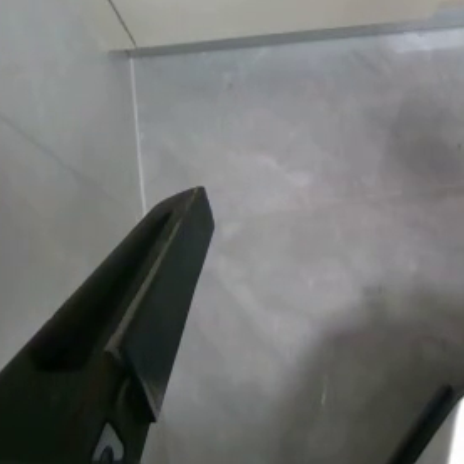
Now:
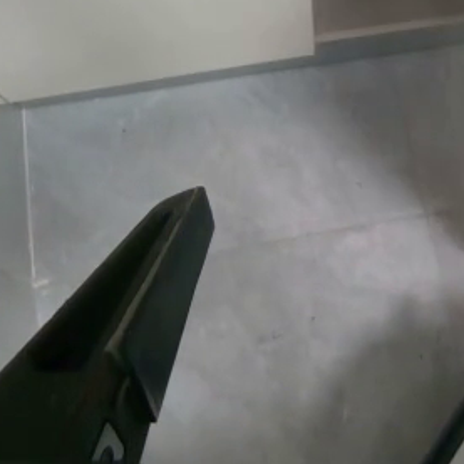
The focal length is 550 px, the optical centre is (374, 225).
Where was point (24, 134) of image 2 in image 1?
[132, 84]
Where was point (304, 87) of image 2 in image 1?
[405, 52]
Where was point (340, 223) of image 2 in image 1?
[442, 186]
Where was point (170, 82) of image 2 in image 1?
[276, 39]
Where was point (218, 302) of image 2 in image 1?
[326, 257]
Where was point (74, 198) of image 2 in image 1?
[184, 149]
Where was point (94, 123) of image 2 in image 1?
[201, 75]
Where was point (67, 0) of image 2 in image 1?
out of view
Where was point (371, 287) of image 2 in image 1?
out of view
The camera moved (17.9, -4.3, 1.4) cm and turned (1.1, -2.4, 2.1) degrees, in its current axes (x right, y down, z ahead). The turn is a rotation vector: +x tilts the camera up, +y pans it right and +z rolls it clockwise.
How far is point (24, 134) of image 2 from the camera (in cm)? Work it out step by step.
In image 1: (132, 84)
Lens distortion: small
Without the rotation = (132, 84) rotated by (-1.1, 2.4, -2.1) degrees = (155, 106)
Parallax in x = 155 - 24 = 131 px
Pixels from centre = 155 - 374 = -219 px
Depth = (focal length × move right - pixels from centre × move ahead) / parallax = (550 × 17.9 - (-219) × 1.4) / 131 = (9845 - (-306.6)) / 131 = 10151.6 / 131 = 77.5 cm
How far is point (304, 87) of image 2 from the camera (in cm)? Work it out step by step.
In image 1: (405, 52)
Lens distortion: small
Without the rotation = (405, 52) rotated by (-1.1, 2.4, -2.1) degrees = (422, 62)
Parallax in x = 422 - 304 = 118 px
Pixels from centre = 422 - 374 = 48 px
Depth = (focal length × move right - pixels from centre × move ahead) / parallax = (550 × 17.9 - 48 × 1.4) / 118 = (9845 - 67.2) / 118 = 9777.8 / 118 = 82.9 cm
